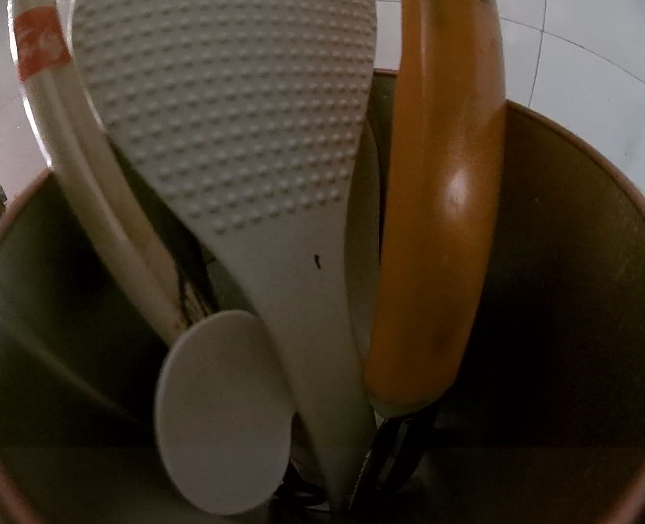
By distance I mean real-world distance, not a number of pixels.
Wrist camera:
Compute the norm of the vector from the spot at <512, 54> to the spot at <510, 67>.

Just about 0.7 inches.

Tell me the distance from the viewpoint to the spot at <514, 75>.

It's roughly 9.6 inches from the lens.

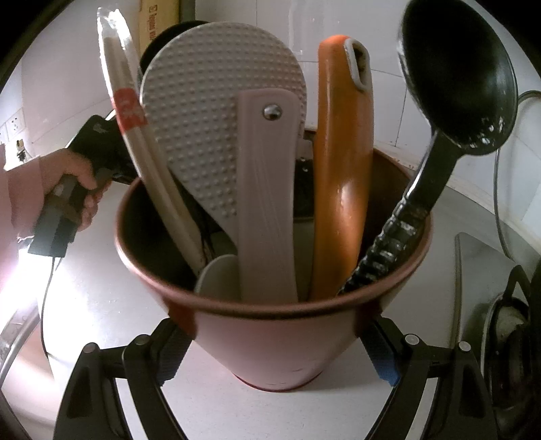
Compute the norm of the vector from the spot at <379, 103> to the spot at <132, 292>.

Just about 16.2 inches.

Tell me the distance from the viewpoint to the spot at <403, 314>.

It's roughly 5.9 inches from the lens.

